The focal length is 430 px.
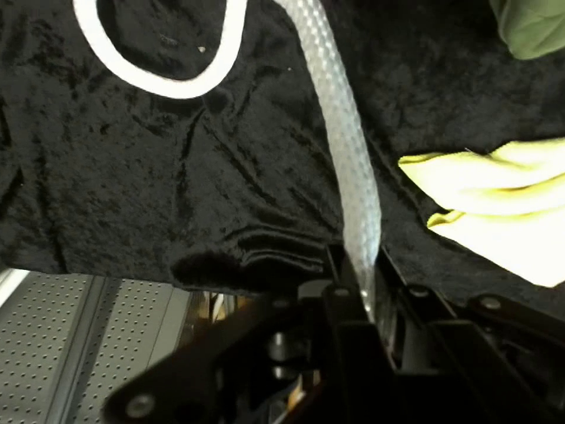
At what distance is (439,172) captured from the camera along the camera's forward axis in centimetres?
35.3

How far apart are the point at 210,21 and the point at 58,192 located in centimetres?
24.3

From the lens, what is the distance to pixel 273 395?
0.384 feet

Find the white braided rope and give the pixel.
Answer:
[336, 112]

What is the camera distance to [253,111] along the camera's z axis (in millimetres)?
351

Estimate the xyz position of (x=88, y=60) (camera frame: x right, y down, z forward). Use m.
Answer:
(-0.151, -0.118, 0.335)

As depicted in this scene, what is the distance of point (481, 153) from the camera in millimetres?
358

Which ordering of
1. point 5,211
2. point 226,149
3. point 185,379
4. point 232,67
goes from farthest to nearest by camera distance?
1. point 5,211
2. point 226,149
3. point 232,67
4. point 185,379

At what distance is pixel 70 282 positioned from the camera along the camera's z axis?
1.167m

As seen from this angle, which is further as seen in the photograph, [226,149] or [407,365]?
[226,149]

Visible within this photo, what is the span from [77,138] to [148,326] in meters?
0.840

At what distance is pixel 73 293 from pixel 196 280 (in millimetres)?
832

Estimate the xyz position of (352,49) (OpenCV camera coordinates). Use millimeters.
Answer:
(50, -116, 311)

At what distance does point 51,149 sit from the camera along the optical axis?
39.6 centimetres

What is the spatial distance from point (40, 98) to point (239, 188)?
185 millimetres

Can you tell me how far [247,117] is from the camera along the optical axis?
355 millimetres

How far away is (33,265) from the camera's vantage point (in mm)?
508

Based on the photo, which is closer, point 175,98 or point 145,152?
point 175,98
